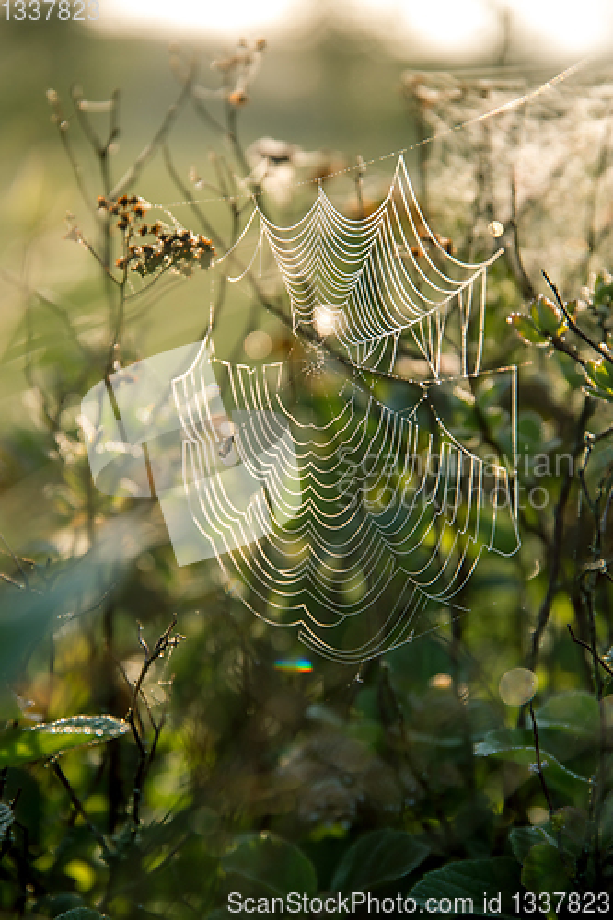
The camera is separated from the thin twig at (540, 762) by 448 mm.
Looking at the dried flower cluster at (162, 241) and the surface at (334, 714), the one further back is the surface at (334, 714).
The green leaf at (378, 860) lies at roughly 490 mm from the camera.
